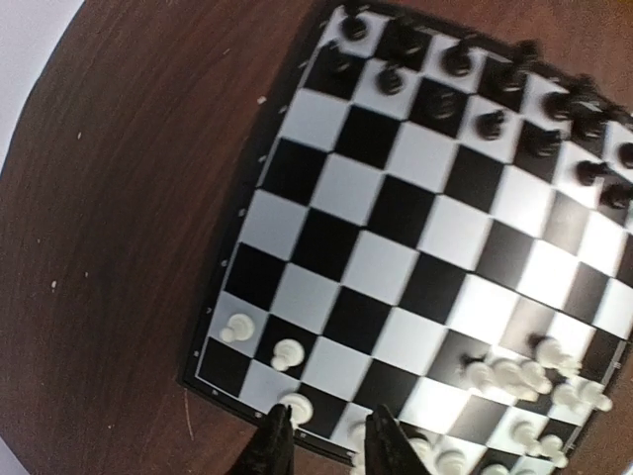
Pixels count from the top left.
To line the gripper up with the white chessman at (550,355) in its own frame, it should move 125 mm right and 31 mm down.
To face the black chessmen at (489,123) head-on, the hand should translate 86 mm right and 83 mm up.
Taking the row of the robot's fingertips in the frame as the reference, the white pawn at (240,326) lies above it.
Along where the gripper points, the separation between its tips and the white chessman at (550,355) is 51 mm.
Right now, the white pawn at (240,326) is 105 mm from the gripper tips.
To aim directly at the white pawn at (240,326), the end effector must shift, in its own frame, down.
